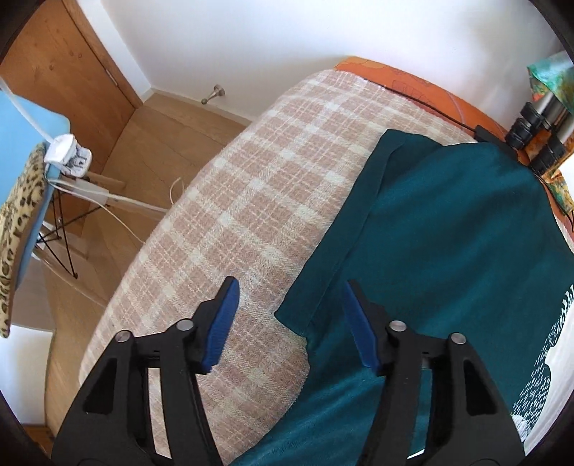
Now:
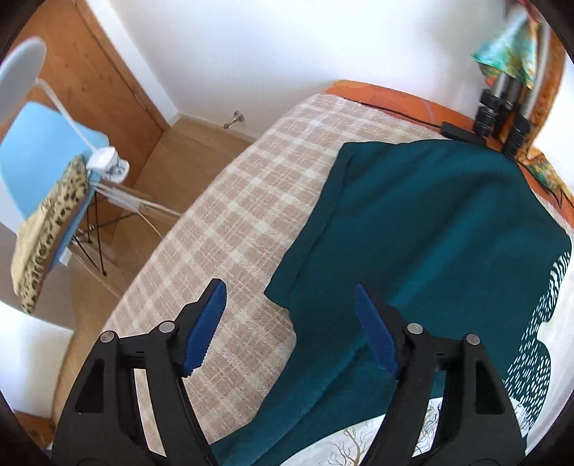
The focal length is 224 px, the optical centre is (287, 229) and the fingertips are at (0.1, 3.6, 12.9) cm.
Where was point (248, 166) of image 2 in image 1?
[244, 160]
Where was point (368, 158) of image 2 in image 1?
[415, 156]
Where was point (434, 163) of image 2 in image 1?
[479, 172]
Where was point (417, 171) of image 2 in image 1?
[464, 179]
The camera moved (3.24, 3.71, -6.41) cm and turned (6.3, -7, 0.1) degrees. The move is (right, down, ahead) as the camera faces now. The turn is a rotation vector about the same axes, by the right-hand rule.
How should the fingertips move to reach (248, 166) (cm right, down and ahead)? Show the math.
Match in image 1: (244, 160)
Lens distortion: small
Corrected for the turn = (244, 160) rotated by (-6.3, 7, -0.1) degrees = (273, 187)
Shift in x = 273 - 248 = 25 px
Pixels from centre = 273 - 287 = -14 px
Depth = (focal length · move right - pixels from centre · move ahead) / shift = (224 · 3.24 - (-14) · (-6.41)) / 25 = (725.76 - 89.74) / 25 = 636.02 / 25 = 25.4 cm
Right of the camera ≈ -4.6 cm
Down from the camera ≈ -7.4 cm
Offset = (right, down, depth) - fingertips = (-4.6, -7.4, 25.4) - (0.1, 3.6, 12.9) = (-4.7, -11.0, 12.5) cm
Between the fingers? no
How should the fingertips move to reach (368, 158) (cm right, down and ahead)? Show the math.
Match in image 1: (415, 156)
Lens distortion: too large to triangulate
Depth by eye ≈ 20.2 cm
Right of the camera ≈ 8.0 cm
Down from the camera ≈ -6.9 cm
Offset = (right, down, depth) - fingertips = (8.0, -6.9, 20.2) - (0.1, 3.6, 12.9) = (7.9, -10.5, 7.3) cm
Between the fingers? no
